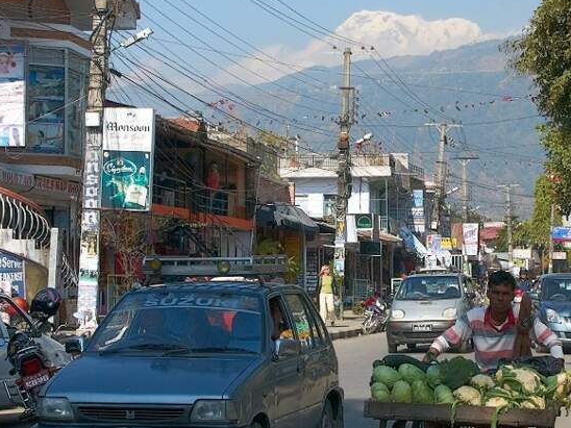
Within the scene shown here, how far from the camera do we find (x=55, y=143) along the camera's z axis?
29.8m

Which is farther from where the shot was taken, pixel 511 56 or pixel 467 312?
pixel 511 56

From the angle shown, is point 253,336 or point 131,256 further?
point 131,256

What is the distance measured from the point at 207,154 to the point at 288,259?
94.7ft

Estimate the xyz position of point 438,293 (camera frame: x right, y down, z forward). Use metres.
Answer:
(3.65, 1.89, 29.06)

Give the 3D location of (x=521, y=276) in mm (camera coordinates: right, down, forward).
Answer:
(13232, 3500, 67974)

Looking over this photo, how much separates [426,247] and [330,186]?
1272 centimetres

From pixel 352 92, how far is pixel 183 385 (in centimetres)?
3977

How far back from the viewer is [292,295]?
38.1 feet

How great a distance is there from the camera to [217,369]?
9.56 meters

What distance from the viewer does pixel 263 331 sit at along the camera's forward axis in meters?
10.3

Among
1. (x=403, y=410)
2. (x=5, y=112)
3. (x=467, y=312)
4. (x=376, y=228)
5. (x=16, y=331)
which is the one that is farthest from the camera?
(x=376, y=228)

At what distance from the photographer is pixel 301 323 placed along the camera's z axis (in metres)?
11.4

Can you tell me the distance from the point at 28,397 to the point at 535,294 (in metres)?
16.5

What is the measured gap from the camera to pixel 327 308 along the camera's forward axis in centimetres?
4133

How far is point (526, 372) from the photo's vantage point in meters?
7.40

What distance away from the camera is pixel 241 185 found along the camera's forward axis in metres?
45.2

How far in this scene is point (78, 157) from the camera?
30.3 m

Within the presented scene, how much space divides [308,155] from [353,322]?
23.8 m

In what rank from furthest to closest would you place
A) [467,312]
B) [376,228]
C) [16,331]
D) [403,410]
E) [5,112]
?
[376,228] > [5,112] > [16,331] > [467,312] > [403,410]

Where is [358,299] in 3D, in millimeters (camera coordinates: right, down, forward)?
(3572, 4156, 59288)

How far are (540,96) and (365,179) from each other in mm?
47434

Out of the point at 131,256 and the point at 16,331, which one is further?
the point at 131,256
